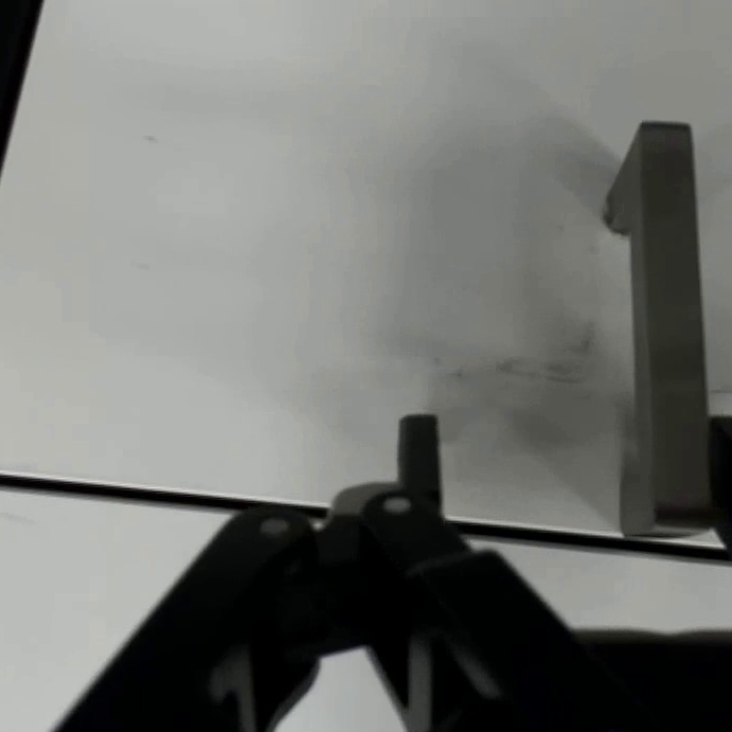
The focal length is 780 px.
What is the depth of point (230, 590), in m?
0.10
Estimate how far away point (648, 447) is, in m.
0.16
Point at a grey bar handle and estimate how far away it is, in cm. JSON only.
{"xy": [671, 317], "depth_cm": 16.1}
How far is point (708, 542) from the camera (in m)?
0.19
